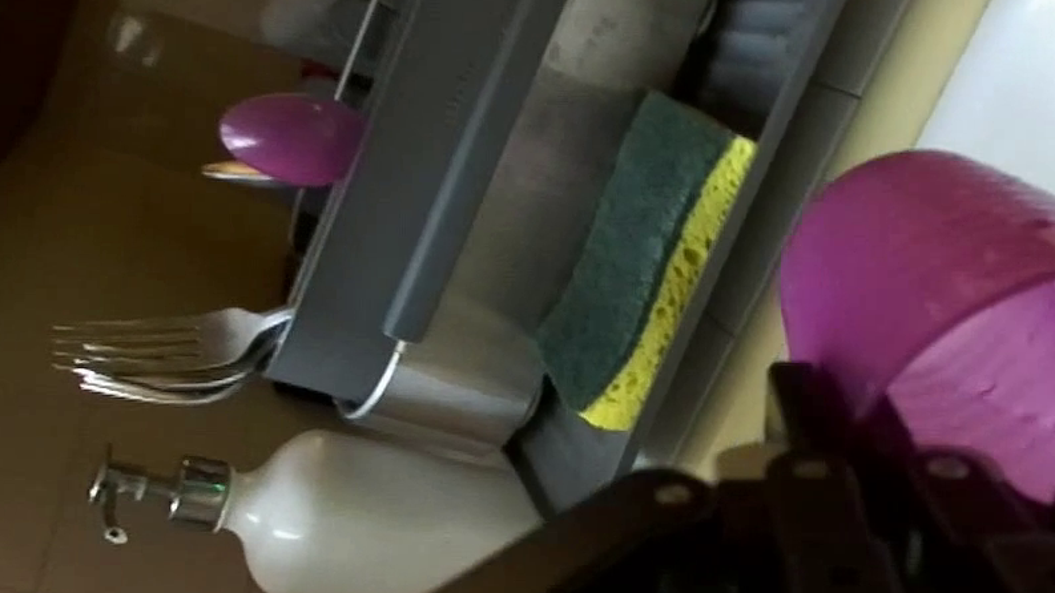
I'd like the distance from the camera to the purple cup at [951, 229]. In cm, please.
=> 15.6cm
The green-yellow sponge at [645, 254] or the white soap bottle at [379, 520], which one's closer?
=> the green-yellow sponge
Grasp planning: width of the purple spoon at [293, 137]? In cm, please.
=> 4.7cm
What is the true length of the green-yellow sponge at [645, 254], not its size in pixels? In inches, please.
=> 4.6in
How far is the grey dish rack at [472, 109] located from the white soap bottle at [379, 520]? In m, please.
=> 0.193m
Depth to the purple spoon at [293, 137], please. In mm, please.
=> 351mm
